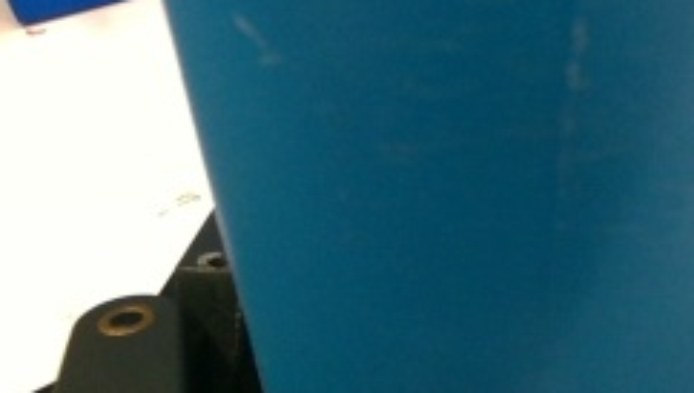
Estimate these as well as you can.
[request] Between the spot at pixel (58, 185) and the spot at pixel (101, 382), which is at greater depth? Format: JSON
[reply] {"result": "spot at pixel (58, 185)"}
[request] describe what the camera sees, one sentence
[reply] A big, lightly scuffed blue surface fills most of the view, with a dark part with a brass-coloured ring at lower left and a bright white surface behind.
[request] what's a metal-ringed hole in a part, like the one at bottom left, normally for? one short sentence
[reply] It normally takes a screw, bolt or pin.
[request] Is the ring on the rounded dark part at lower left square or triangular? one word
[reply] Round
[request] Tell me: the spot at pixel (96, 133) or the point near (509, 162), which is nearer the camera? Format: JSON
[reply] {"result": "point near (509, 162)"}
